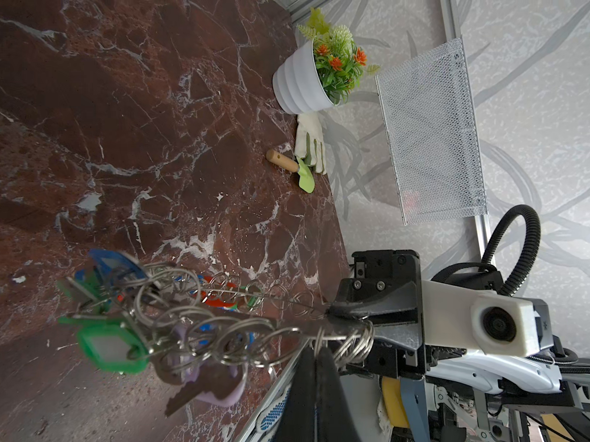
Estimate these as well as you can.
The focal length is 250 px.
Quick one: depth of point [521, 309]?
Approx. 14.4 cm.
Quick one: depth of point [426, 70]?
Approx. 52.8 cm.
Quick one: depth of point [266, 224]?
Approx. 47.2 cm.
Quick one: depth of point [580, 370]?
Approx. 54.8 cm.
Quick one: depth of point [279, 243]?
Approx. 49.8 cm.
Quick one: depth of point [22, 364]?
Approx. 21.6 cm.
